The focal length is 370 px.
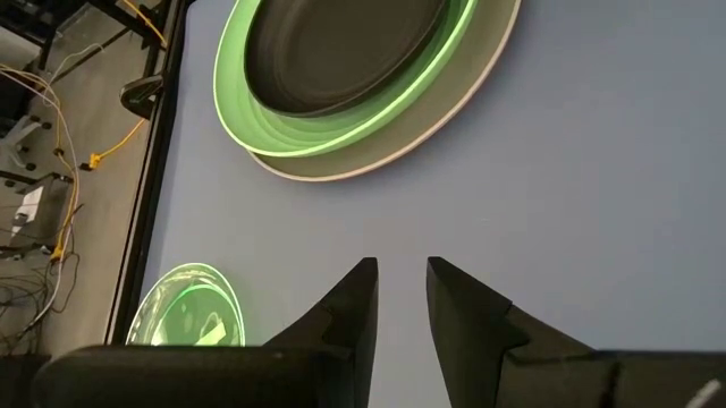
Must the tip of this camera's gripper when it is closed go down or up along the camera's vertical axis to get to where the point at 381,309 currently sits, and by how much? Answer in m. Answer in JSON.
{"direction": "down", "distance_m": 0.047}

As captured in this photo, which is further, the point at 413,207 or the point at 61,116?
the point at 61,116

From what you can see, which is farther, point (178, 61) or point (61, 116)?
point (61, 116)

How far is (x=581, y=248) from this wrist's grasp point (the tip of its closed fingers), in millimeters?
131

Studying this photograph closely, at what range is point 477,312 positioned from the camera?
71mm

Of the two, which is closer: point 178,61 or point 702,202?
point 702,202

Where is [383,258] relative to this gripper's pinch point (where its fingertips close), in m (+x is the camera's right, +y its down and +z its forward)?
(0.002, 0.015, 0.137)

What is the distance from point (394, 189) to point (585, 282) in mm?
128

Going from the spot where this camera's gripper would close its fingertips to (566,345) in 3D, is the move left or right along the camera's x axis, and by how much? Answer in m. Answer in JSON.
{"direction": "right", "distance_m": 0.023}

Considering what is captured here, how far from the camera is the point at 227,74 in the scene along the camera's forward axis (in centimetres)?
33.9

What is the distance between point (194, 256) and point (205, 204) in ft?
0.170

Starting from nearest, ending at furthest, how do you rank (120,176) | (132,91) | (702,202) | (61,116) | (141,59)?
1. (702,202)
2. (132,91)
3. (120,176)
4. (141,59)
5. (61,116)

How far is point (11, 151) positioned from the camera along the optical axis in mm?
2913

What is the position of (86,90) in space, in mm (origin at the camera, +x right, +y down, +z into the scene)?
(-2457, -1045, 3195)

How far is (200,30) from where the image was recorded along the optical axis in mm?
463

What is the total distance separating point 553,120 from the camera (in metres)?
0.216

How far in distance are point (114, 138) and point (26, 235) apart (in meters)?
1.150

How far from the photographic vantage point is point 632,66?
0.202m

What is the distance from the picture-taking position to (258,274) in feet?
0.990

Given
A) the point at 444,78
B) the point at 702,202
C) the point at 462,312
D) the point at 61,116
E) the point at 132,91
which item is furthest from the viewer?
the point at 61,116

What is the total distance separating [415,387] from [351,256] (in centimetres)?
9.3

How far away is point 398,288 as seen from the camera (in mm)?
236

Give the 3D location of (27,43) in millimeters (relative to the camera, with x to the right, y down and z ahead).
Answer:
(-3084, -1507, 3322)

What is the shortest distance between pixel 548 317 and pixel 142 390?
0.197 m

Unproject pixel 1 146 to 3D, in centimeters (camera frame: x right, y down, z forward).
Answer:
(-286.9, -48.8, 286.6)

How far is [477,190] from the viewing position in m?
0.228

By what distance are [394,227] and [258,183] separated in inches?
5.77
